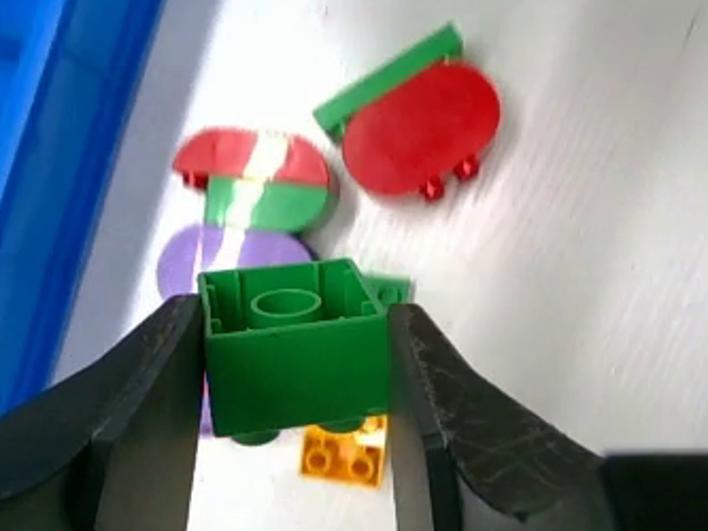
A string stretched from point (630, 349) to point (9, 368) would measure 25cm.
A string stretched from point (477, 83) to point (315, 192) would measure 7cm.
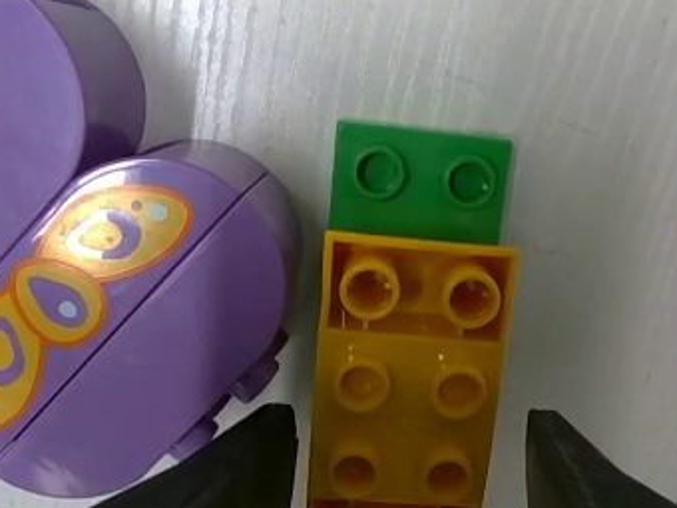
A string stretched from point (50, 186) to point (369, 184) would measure 5cm.
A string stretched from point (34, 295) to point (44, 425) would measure 2cm.
